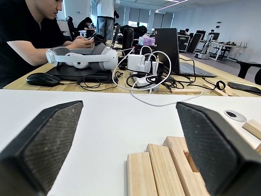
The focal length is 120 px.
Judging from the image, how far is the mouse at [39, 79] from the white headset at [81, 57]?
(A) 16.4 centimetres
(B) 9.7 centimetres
A

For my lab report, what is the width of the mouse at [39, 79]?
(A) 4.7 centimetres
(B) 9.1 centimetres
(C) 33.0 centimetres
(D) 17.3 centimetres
A

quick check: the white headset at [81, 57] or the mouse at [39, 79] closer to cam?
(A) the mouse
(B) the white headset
A

